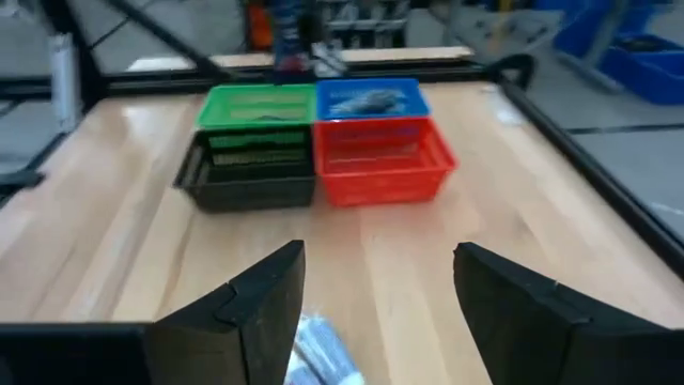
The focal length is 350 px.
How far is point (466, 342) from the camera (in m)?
0.29
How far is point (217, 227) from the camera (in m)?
0.38
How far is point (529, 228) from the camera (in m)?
0.38
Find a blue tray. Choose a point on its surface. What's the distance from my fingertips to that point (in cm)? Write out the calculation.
Where the fingertips would meet: at (378, 254), depth ~ 10.9 cm
Blue tray: at (336, 91), depth ~ 50.9 cm
Forward = object depth - fingertip depth = 50.9 - 10.9 = 40.0 cm
Right of the fingertips ~ -2.3 cm
Down from the fingertips ~ -17.1 cm
Distance = sqrt(forward**2 + right**2 + down**2) = sqrt(40.0**2 + (-2.3)**2 + (-17.1)**2) = 43.6 cm
